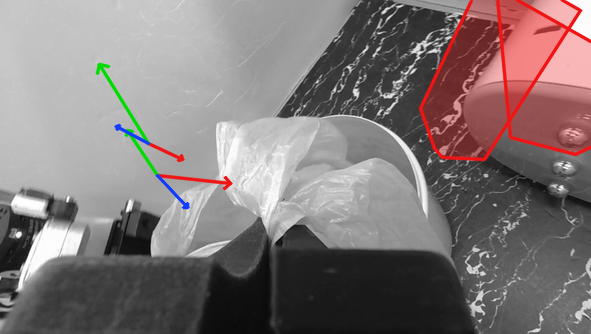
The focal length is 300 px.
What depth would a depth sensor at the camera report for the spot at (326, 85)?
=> 29.5 inches
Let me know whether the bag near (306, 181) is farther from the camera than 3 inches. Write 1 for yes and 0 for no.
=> 1
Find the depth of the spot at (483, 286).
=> 16.9 inches
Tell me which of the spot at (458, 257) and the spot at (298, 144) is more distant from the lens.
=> the spot at (458, 257)
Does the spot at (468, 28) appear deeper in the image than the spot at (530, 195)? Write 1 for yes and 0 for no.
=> 1
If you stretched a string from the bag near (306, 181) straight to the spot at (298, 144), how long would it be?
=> 0.7 inches
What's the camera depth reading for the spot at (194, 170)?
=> 33.1 inches
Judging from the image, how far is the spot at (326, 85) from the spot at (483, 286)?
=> 20.9 inches
